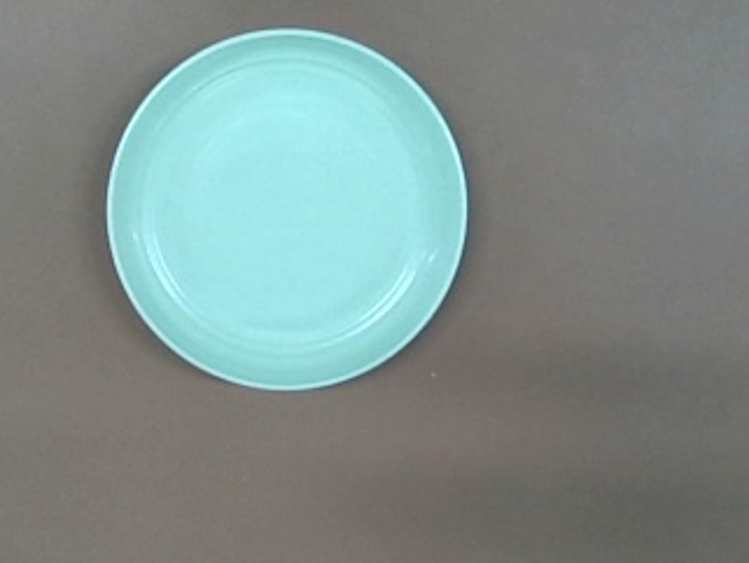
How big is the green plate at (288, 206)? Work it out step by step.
Physical size ≈ 20.0 cm
Edge pixels: (206, 372), (368, 48)
Size in pixels = √((368 − 206)² + (372 − 48)²) = 362 px
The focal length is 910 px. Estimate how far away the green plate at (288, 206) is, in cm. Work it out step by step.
Depth = focal length × physical size ÷ size in pixels = 910 × 20.0 ÷ 362 = 50.3 cm
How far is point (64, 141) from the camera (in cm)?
51.6
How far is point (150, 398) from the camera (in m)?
0.551
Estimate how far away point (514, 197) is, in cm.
52.1
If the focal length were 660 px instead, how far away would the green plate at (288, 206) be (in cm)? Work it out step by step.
Depth = focal length × physical size ÷ size in pixels = 660 × 20.0 ÷ 362 = 36.5 cm
